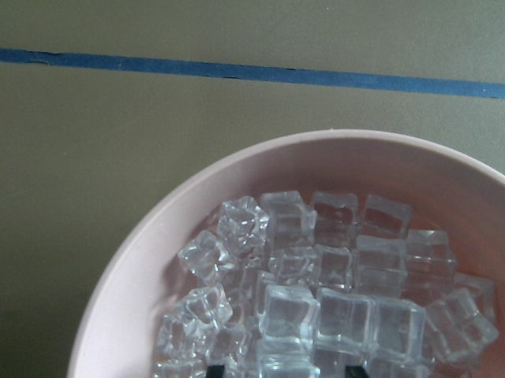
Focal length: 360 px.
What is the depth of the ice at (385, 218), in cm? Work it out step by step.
Physical span ≈ 1.9 cm
Edge pixels: (381, 236), (390, 200)
Apparent span = sqrt((390 - 381)^2 + (236 - 200)^2) = 37 px
Distance from the camera = focal length * physical span / apparent span = 360 * 1.9 / 37 = 18.5 cm
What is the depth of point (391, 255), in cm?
17.5
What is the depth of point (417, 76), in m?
0.239
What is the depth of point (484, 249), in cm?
16.7
